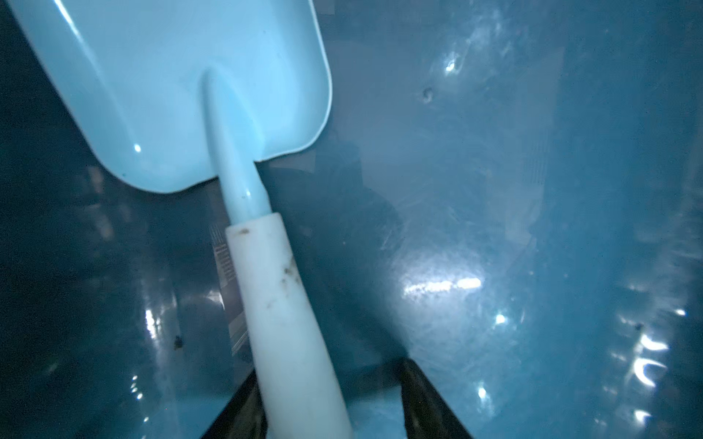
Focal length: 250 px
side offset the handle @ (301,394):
left: 1.1 cm
